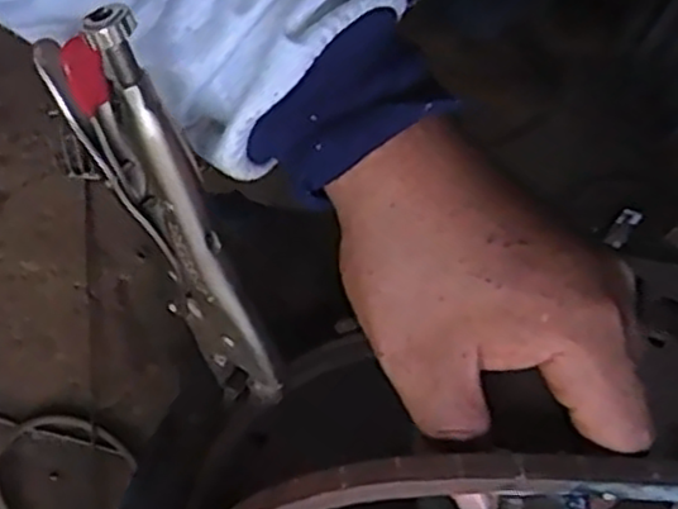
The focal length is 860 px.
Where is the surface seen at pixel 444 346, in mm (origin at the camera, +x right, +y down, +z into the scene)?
(31, 28, 273)

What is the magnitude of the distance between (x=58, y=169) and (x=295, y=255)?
1.224 m

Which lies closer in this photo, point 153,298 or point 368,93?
point 368,93

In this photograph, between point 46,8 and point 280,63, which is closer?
point 280,63

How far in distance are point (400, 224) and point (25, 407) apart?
1115 mm

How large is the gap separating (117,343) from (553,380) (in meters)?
1.167

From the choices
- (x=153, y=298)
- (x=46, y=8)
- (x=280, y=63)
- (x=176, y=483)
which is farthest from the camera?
(x=153, y=298)

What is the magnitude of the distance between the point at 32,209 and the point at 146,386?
0.419 m

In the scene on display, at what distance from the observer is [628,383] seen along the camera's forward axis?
276 millimetres

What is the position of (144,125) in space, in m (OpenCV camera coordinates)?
(-0.060, -0.039, 0.257)

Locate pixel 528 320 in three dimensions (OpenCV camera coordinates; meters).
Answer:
(0.055, 0.020, 0.269)

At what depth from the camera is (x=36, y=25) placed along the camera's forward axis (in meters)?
0.298

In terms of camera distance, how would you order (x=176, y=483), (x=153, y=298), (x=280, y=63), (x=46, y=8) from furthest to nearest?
(x=153, y=298) > (x=176, y=483) > (x=46, y=8) > (x=280, y=63)

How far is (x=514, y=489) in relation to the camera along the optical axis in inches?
10.85

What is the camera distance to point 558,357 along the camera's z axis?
0.272 metres

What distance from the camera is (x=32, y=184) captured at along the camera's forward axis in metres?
1.527

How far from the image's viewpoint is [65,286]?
1402mm

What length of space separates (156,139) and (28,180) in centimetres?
138.1

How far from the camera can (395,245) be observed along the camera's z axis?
0.271 metres

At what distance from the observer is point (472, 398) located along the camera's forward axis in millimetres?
283

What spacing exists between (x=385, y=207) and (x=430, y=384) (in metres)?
0.057

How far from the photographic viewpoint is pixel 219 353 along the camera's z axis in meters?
0.348
